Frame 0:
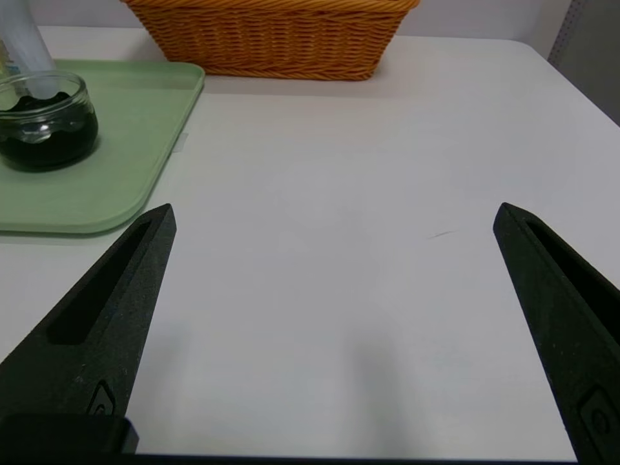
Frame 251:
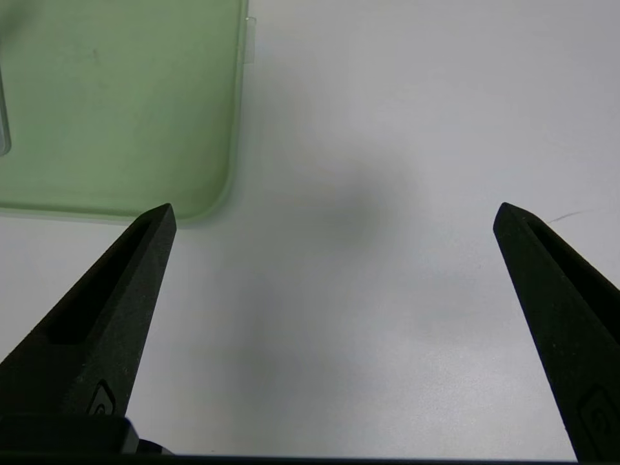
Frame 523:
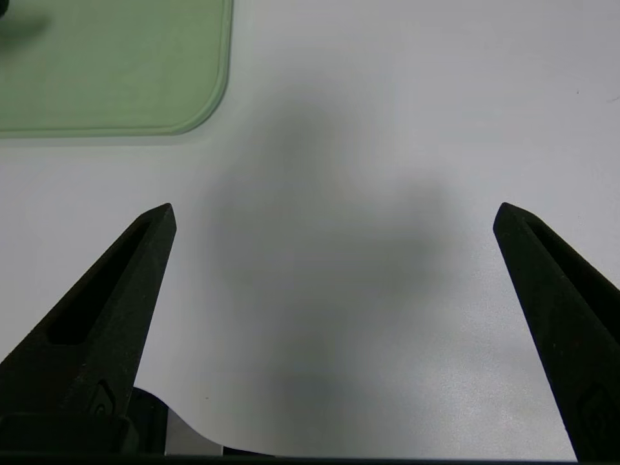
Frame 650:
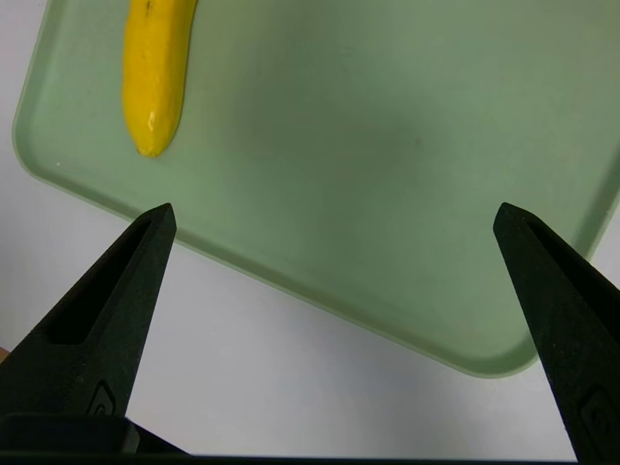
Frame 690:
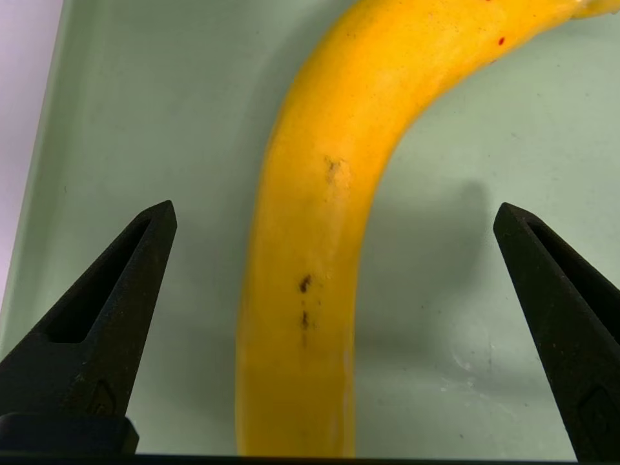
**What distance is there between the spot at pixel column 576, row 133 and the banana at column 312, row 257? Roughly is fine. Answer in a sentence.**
The vector from the spot at pixel column 576, row 133 to the banana at column 312, row 257 has a length of 10 centimeters.

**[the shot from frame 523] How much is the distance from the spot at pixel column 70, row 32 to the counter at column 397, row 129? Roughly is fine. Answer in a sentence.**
As the crow flies, the spot at pixel column 70, row 32 to the counter at column 397, row 129 is 21 centimeters.

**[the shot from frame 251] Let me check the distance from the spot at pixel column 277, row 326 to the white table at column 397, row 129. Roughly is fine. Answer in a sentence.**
Measured in 3D, the distance from the spot at pixel column 277, row 326 to the white table at column 397, row 129 is 14 centimeters.

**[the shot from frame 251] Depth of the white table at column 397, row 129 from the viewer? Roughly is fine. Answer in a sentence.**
Measured from the camera, the white table at column 397, row 129 is 26 centimeters away.

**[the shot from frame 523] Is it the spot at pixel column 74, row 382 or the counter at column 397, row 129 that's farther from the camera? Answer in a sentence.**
Of the spot at pixel column 74, row 382 and the counter at column 397, row 129, the one with the larger depth is the counter at column 397, row 129.

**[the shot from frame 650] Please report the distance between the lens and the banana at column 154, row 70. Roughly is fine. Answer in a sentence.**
From the lens, the banana at column 154, row 70 is about 25 centimeters away.

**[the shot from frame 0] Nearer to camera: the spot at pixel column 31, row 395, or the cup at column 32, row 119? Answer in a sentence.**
Of the spot at pixel column 31, row 395 and the cup at column 32, row 119, the camera is closer to the spot at pixel column 31, row 395.

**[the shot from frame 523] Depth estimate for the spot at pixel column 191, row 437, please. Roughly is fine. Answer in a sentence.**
The spot at pixel column 191, row 437 has a depth from the camera of 23 centimeters.

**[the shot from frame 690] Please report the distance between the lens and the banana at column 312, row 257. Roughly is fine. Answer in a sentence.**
The camera depth at the banana at column 312, row 257 is 10 centimeters.

